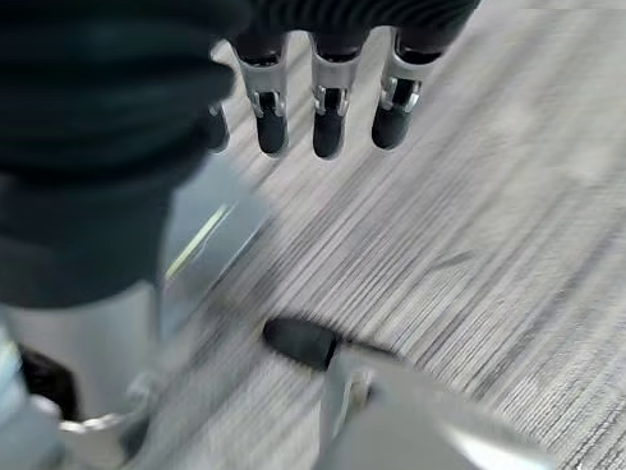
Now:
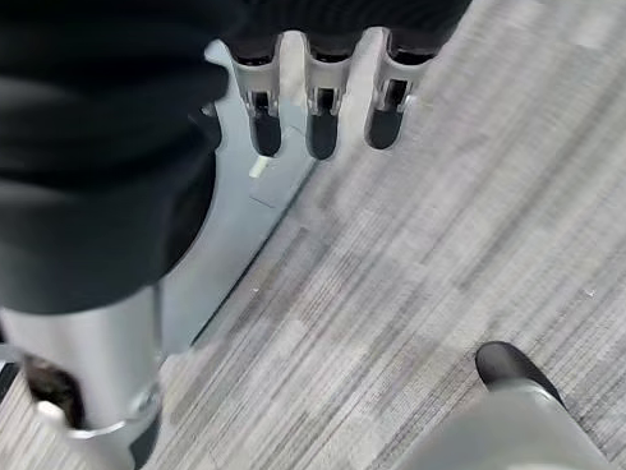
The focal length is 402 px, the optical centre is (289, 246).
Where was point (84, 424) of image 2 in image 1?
on the gripper
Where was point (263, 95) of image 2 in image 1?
on the gripper
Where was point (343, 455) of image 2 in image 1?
out of view
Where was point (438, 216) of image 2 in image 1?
[393, 329]
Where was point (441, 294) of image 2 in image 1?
hidden
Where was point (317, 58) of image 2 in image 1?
on the gripper
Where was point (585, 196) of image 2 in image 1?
[556, 322]
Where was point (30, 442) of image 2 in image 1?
out of view
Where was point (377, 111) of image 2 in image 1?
on the gripper
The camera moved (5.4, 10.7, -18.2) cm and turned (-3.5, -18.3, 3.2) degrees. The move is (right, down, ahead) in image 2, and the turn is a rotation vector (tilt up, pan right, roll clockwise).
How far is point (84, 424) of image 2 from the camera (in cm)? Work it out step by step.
Match in image 1: it moves with the camera, so can't triangulate
Depth ≈ 8.0 cm
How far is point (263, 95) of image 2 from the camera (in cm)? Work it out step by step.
Match in image 1: it moves with the camera, so can't triangulate
Depth ≈ 15.4 cm
